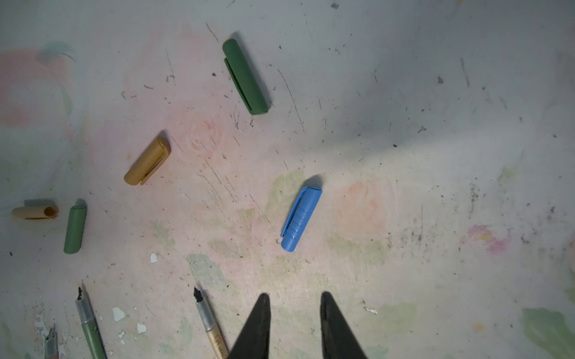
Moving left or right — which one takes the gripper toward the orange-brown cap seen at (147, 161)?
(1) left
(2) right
1
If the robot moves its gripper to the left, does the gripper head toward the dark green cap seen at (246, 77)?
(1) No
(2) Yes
2
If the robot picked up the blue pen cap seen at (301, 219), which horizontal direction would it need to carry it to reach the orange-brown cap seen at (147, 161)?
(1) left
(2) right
1
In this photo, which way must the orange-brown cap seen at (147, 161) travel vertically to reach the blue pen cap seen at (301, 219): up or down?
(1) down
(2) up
1
